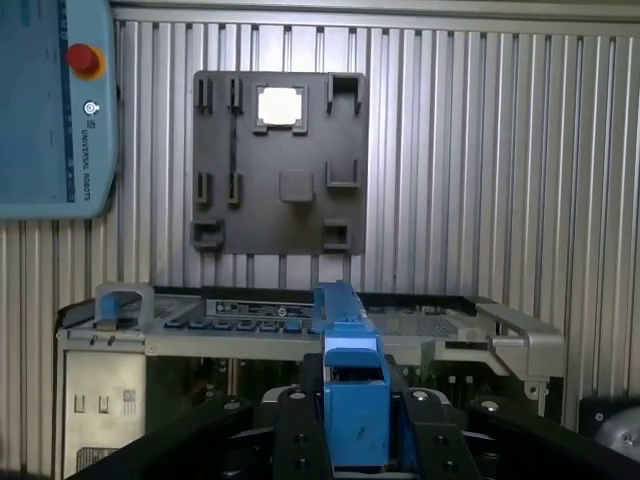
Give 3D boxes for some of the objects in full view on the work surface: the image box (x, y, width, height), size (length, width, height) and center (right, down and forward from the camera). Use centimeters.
- black plastic fixture plate: [191, 71, 178, 184]; [21.3, 20.4, 14.0]; [-4.4, -8.9, 40.5] cm

